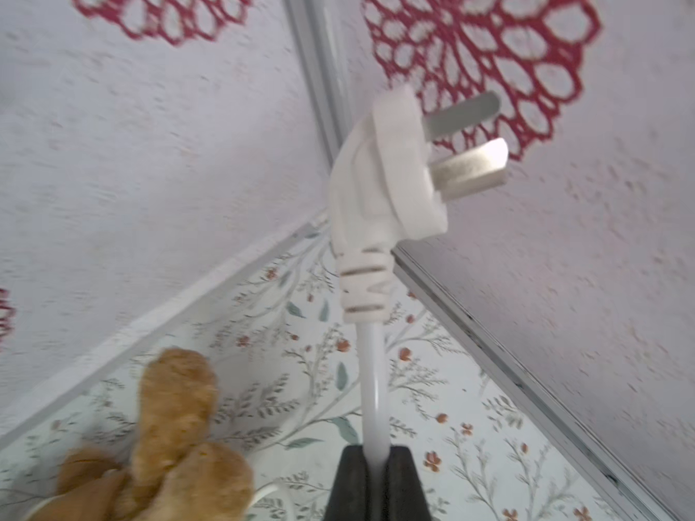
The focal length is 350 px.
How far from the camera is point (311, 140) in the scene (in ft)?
1.568

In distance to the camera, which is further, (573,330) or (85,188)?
(85,188)

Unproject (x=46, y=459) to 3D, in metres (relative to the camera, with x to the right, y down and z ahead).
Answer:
(-0.334, 0.209, 0.415)

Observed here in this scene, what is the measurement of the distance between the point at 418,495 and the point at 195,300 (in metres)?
0.476

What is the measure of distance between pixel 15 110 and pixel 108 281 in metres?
0.189

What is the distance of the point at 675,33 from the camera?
0.141 metres

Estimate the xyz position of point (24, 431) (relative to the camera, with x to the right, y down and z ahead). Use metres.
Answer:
(-0.377, 0.189, 0.440)

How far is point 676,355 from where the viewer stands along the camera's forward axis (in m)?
0.220

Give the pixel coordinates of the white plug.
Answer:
(389, 181)

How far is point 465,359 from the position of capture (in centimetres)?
37.6

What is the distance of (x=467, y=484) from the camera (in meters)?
0.316

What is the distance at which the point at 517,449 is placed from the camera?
0.321m

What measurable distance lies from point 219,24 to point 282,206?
8.64 inches

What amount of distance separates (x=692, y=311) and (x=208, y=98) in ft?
1.440

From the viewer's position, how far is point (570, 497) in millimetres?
294

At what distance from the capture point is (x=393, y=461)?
3.26 inches

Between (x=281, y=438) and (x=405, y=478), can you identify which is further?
(x=281, y=438)

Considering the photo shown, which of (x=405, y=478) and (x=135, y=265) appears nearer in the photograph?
(x=405, y=478)
